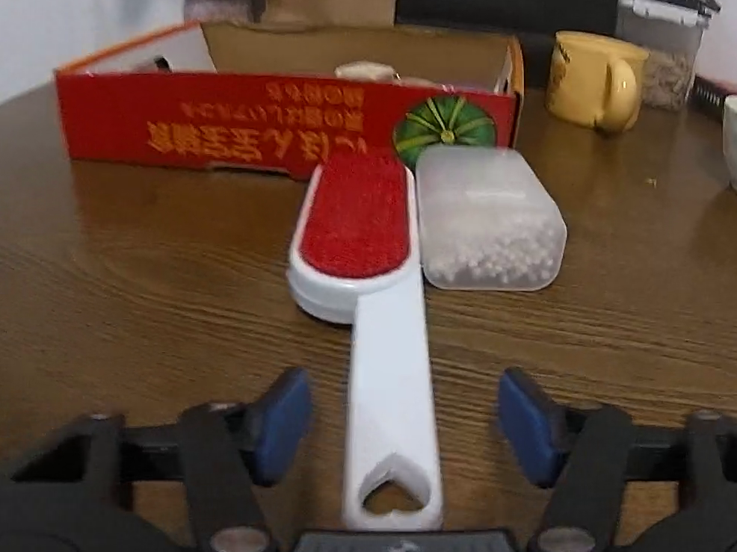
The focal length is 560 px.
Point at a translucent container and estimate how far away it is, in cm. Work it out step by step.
Position in the image: (493, 229)
Edge pixels: (419, 217), (562, 217)
Size in the image = 562 - 419 = 143 px
True size: about 6.5 cm
Distance from the camera = focal length * true size / size in the image = 560 * 6.5 / 143 = 25.5 cm
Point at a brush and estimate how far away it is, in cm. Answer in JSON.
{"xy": [356, 246], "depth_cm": 23.2}
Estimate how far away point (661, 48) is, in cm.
56.4
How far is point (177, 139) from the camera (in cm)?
34.3
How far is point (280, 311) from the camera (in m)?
0.23
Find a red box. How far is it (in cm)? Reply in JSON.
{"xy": [194, 94], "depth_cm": 32.3}
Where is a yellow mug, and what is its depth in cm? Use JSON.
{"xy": [593, 71], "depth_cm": 47.2}
